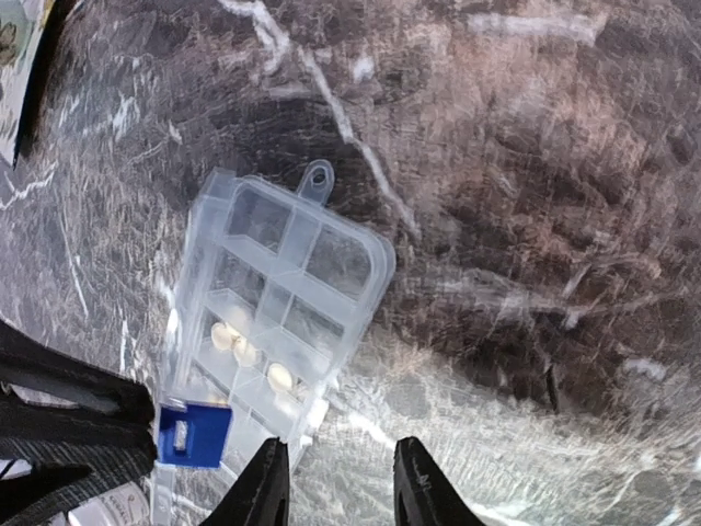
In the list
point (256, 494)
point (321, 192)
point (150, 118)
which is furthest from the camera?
point (150, 118)

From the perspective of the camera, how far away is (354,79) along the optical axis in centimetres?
12.2

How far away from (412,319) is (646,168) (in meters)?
0.089

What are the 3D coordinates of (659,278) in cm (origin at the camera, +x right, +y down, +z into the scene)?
(9.4, 0.4, 8.2)

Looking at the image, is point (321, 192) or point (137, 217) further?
point (137, 217)

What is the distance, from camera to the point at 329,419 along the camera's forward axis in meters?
0.139

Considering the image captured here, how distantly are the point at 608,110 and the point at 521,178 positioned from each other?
3.6 cm

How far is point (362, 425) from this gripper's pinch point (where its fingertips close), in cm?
4.1

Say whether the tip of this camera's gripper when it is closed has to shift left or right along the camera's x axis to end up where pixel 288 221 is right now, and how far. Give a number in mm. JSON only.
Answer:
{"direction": "left", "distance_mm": 20}

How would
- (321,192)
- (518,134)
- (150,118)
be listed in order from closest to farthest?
1. (518,134)
2. (321,192)
3. (150,118)

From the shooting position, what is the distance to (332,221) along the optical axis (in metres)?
0.130

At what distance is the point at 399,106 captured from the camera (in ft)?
0.380

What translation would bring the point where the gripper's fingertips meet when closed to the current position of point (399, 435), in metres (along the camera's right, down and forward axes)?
(0.021, 0.010, 0.032)

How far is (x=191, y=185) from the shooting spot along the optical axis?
163 millimetres

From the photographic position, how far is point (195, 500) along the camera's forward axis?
192 millimetres

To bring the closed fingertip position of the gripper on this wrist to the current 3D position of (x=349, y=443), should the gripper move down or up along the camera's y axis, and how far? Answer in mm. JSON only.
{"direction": "down", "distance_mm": 18}

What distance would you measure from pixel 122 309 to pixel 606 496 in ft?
0.847

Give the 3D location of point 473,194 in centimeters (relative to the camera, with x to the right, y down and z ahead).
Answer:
(4.0, -2.1, 10.8)

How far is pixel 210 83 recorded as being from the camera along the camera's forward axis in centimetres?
15.4

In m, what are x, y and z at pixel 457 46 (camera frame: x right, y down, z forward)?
(0.038, -0.071, 0.104)

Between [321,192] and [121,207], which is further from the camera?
[121,207]

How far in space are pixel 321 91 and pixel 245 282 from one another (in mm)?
81

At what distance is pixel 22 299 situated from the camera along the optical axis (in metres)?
0.325

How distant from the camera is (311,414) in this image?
14.2cm

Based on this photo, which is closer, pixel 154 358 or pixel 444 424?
pixel 444 424

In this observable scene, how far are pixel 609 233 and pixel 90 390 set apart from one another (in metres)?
0.147

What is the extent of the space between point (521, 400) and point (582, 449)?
0.029 meters
